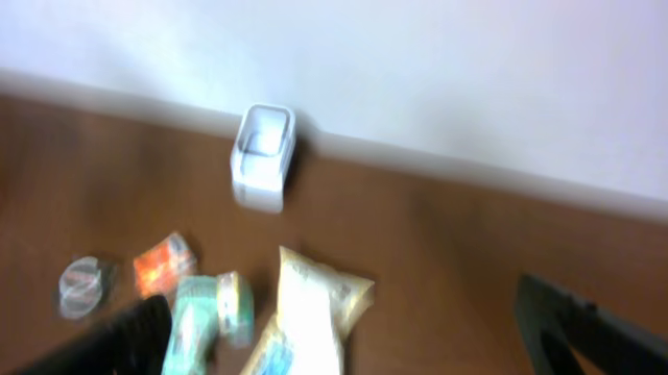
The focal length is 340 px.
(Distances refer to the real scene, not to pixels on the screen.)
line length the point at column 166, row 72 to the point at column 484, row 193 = 59.9 centimeters
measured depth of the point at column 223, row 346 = 44.1 centimeters
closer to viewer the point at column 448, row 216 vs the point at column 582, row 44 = the point at column 582, row 44
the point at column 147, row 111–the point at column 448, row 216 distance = 62.4 centimeters
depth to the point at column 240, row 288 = 41.7 centimeters
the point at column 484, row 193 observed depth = 55.7 centimeters
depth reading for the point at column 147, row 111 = 70.0 centimeters
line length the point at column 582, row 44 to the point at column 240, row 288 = 48.6 centimeters
